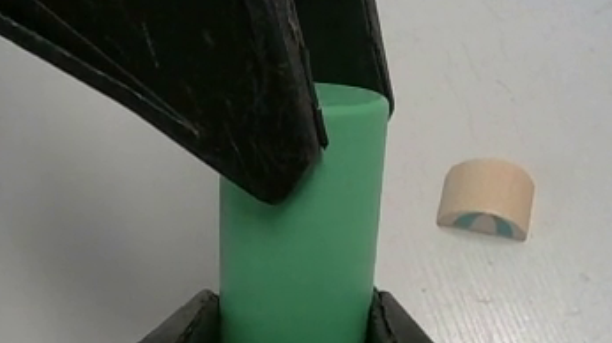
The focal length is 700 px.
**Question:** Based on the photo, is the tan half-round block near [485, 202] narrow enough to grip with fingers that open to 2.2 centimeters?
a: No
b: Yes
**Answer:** a: No

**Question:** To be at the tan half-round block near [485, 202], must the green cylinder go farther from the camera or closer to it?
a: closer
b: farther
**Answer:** b: farther

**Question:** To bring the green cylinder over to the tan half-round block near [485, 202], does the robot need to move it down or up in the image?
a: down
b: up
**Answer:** b: up

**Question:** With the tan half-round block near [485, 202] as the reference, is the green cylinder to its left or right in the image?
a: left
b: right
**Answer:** a: left

